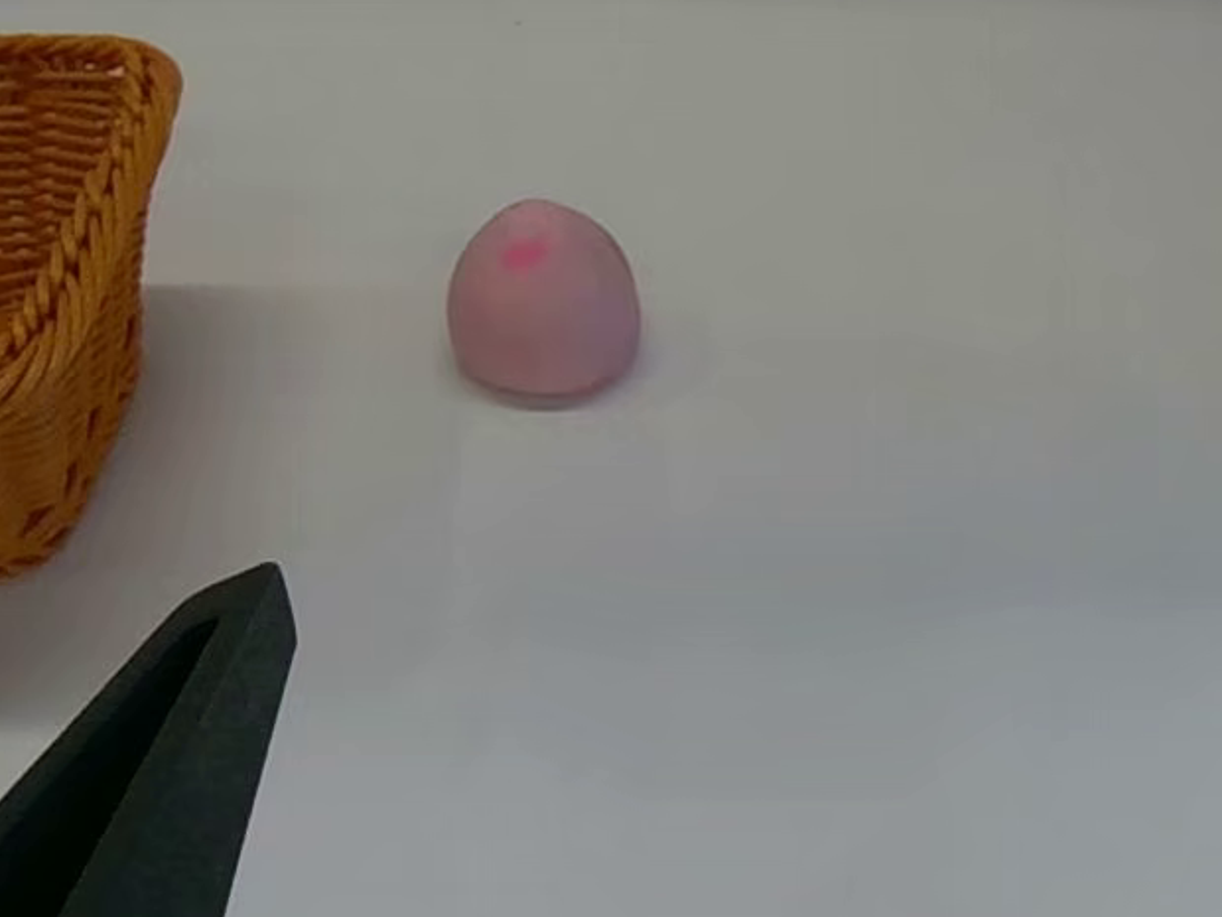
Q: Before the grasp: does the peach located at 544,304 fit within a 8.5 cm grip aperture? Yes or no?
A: Yes
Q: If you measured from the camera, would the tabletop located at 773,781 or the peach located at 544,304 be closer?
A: The tabletop
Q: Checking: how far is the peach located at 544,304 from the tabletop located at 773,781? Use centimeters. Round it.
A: ~17 cm
